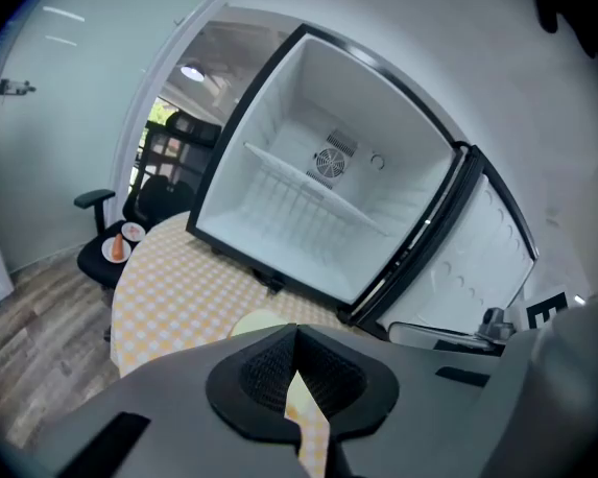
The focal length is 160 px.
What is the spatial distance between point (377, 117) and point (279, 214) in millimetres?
365

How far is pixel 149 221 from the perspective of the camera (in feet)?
2.30

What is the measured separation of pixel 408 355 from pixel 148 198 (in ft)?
3.69

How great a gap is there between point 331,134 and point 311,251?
35.1 centimetres

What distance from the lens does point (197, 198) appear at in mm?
253

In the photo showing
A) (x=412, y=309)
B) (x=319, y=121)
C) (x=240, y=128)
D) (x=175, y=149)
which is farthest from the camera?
(x=175, y=149)

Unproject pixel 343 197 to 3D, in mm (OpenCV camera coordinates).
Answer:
(137, -126, 467)

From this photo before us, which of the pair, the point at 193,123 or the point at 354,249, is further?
the point at 193,123

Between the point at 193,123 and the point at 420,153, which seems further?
the point at 193,123

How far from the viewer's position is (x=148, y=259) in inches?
8.17

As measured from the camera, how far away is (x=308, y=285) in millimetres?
320

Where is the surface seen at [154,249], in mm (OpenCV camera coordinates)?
(-270, 18, 233)

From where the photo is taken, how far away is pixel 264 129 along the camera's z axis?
0.991 feet

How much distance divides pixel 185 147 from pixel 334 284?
106.5 centimetres

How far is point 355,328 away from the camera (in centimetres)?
33.0

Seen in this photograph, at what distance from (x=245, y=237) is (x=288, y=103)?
1.127ft

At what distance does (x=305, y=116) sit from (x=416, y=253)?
44.1 centimetres

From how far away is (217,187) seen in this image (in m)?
0.26

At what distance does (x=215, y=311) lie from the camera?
20.8 centimetres

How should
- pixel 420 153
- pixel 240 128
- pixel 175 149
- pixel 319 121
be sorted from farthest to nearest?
pixel 175 149, pixel 319 121, pixel 420 153, pixel 240 128

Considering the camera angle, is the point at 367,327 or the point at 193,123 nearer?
the point at 367,327

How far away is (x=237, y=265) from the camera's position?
1.096 ft

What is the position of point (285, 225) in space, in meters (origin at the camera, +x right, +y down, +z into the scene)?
(-0.042, -0.041, 0.484)
